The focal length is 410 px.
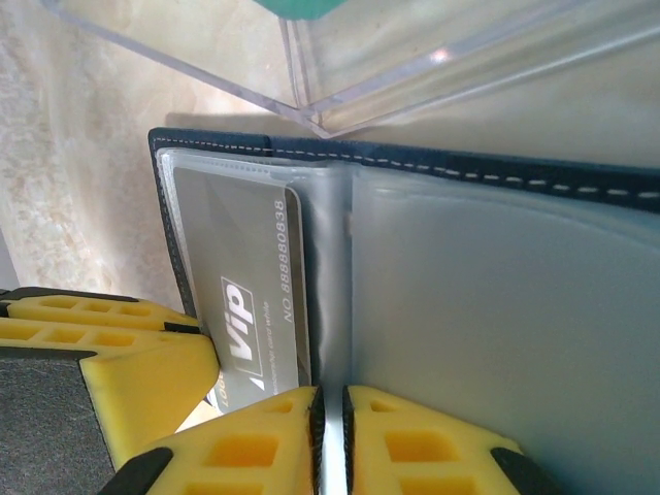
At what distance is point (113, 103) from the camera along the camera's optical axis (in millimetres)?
156

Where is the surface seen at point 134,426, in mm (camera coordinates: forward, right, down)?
(101, -49, 44)

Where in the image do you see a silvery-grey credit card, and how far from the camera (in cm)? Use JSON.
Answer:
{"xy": [242, 237], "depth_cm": 9.7}

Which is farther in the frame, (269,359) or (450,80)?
(269,359)

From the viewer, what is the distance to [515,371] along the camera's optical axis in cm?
6.3

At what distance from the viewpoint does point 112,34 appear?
14.1 centimetres

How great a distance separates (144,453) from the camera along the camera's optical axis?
64 mm

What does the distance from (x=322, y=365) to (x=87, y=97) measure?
162 mm

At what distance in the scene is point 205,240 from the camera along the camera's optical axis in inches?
4.35

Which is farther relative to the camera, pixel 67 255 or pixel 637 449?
pixel 67 255

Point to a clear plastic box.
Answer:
(413,62)

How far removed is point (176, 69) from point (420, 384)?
0.356 ft

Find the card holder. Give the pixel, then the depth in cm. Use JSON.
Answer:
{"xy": [413, 157], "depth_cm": 6.9}

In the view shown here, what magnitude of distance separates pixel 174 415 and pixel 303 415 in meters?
0.056

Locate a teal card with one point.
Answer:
[299,6]

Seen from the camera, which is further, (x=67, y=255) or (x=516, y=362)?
(x=67, y=255)

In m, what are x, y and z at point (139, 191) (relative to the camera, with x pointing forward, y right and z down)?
(0.160, -0.076, -0.024)

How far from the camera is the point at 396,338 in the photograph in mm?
78

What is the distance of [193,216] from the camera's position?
0.112 metres

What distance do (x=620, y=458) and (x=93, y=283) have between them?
0.872 feet

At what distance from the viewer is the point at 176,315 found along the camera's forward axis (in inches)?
5.48
